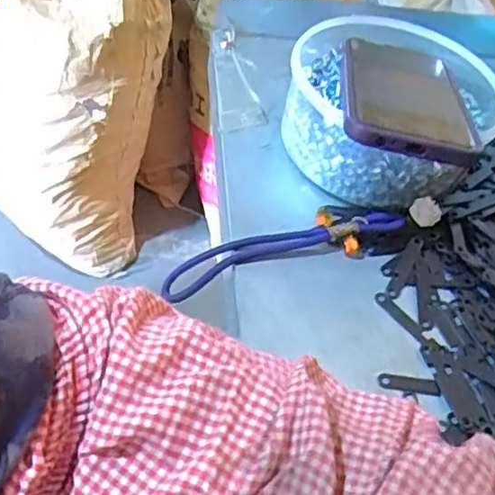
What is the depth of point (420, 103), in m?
0.433
